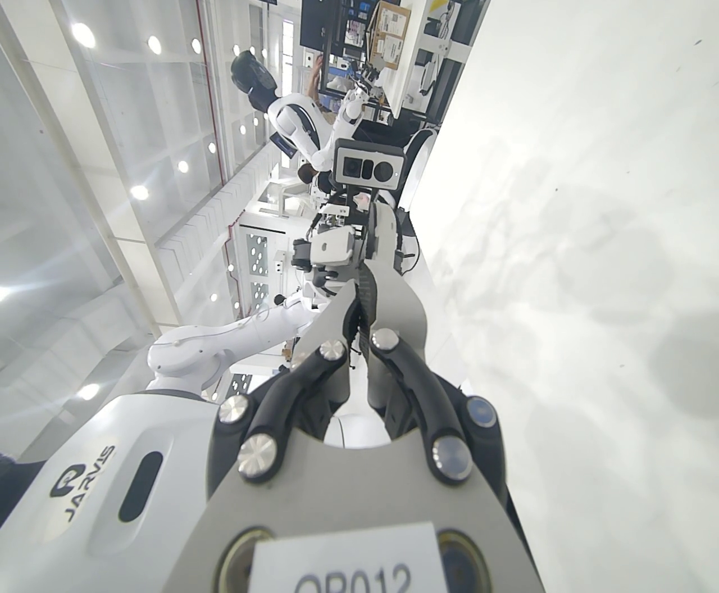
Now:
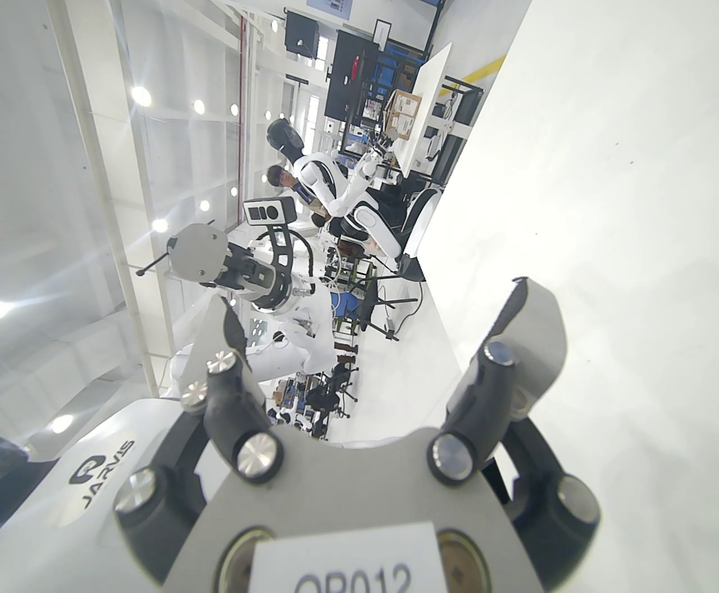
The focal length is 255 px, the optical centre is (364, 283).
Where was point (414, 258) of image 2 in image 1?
[408, 213]
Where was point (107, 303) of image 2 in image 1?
[103, 277]
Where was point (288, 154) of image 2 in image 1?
[260, 98]
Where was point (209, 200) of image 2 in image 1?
[187, 160]
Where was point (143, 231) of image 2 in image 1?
[122, 199]
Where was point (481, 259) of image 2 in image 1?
[479, 225]
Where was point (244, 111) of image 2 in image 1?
[207, 47]
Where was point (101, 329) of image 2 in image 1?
[104, 304]
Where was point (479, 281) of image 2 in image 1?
[476, 252]
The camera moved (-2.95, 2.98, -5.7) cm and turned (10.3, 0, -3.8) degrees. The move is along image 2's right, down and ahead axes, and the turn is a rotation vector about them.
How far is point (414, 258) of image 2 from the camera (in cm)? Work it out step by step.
Match in image 1: (408, 213)
Lens distortion: small
Corrected for the turn = (408, 213) rotated by (-10.3, 0, 3.8) degrees = (410, 263)
Disparity in y = 263 − 258 = 5 px, too small to triangulate
Depth ≈ 190.4 cm
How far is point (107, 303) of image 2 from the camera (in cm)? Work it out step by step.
Match in image 1: (103, 277)
Lens distortion: too large to triangulate
Depth ≈ 367.0 cm
